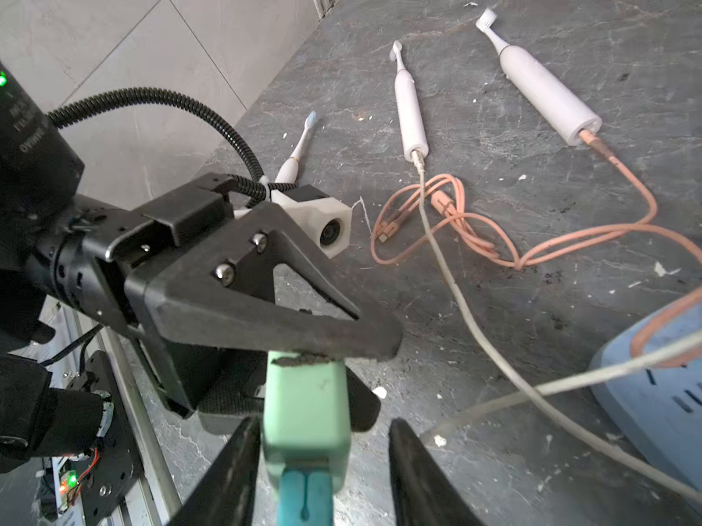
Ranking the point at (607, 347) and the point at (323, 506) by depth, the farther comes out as the point at (607, 347).
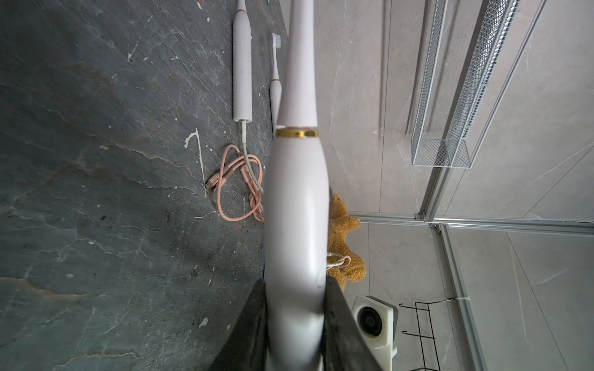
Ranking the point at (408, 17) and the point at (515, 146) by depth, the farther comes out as the point at (515, 146).
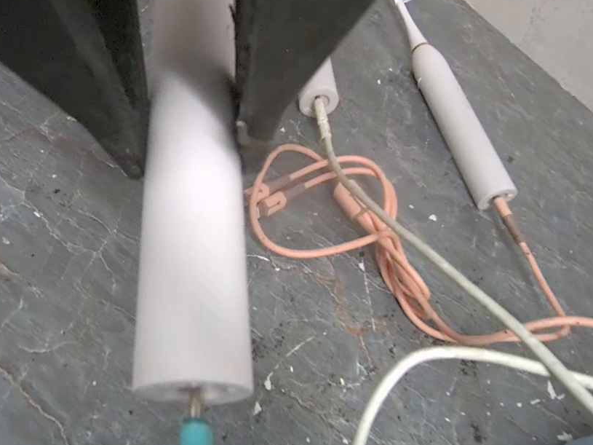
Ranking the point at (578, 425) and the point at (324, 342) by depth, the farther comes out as the point at (578, 425).
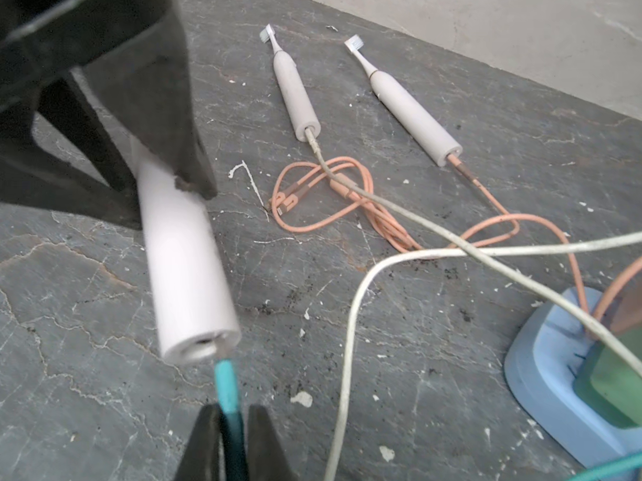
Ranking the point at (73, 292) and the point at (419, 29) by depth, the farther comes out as the point at (419, 29).
